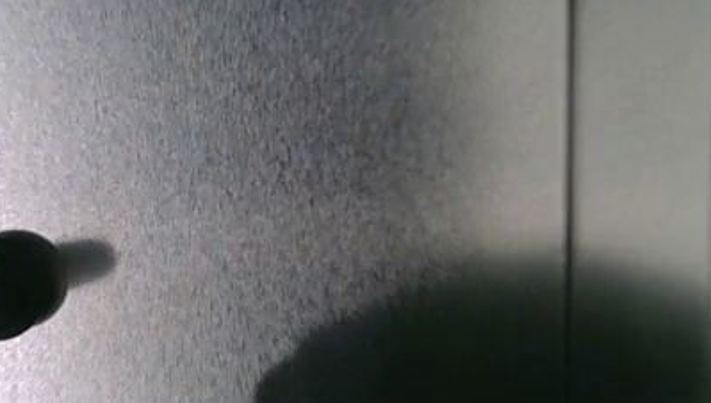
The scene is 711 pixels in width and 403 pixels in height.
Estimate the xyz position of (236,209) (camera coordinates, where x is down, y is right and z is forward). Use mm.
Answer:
(1, -18, 115)

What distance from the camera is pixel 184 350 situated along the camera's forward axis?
4.56 inches

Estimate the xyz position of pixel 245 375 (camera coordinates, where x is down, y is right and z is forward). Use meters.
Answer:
(0.027, -0.017, 0.117)

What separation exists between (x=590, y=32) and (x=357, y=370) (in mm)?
61

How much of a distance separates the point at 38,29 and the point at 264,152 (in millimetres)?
39

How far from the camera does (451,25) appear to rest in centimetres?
11.6

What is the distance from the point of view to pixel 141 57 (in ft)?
0.367

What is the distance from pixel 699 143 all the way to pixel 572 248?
0.024 m

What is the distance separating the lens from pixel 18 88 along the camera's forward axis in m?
0.110

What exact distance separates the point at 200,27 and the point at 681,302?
8.4 centimetres

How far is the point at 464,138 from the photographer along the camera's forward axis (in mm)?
118

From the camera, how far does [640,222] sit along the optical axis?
0.400ft

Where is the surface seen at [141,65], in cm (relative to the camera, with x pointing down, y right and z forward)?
(-2.0, -3.2, 11.2)

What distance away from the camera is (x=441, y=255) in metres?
0.119

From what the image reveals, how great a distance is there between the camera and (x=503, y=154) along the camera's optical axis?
11.8 cm

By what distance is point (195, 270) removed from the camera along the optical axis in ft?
0.377
